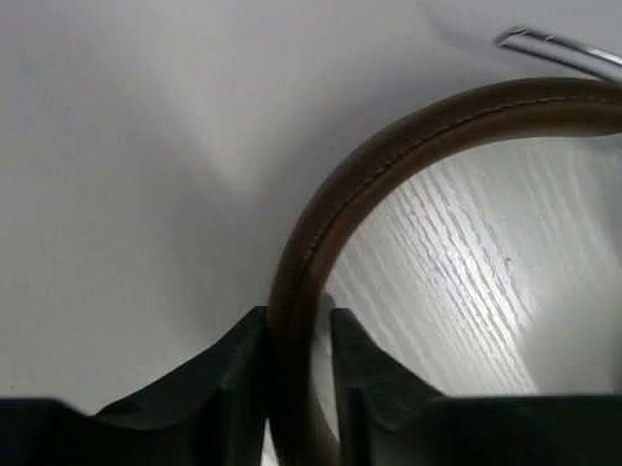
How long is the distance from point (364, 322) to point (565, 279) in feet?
0.221

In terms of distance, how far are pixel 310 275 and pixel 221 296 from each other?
36 mm

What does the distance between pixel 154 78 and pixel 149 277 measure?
5.6cm

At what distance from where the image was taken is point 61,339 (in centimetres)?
14.5

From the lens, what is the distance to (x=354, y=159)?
0.413ft

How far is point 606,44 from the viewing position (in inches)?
5.69

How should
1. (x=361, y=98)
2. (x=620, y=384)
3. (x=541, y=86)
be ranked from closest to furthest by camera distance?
(x=541, y=86) → (x=361, y=98) → (x=620, y=384)

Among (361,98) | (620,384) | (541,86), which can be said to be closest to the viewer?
(541,86)

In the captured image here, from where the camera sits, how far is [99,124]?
0.136 m

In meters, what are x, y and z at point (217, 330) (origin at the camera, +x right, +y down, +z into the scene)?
(-0.028, 0.030, 0.148)

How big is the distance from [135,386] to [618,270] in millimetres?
160

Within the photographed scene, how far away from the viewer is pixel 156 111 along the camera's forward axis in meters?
0.137

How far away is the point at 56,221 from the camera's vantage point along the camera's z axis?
14.0 centimetres

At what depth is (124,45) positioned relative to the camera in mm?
134

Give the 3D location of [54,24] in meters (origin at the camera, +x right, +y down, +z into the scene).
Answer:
(-0.067, -0.055, 0.132)

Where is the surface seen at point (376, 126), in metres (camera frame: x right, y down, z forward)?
(0.019, -0.030, 0.143)

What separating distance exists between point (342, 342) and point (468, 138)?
0.059m

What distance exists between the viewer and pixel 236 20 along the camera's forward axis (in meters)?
0.135

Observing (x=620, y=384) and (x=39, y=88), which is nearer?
(x=39, y=88)

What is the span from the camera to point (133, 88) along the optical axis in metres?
0.136

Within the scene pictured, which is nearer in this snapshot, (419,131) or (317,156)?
(419,131)

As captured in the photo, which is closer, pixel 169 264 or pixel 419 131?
pixel 419 131

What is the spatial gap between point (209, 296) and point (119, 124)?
55mm
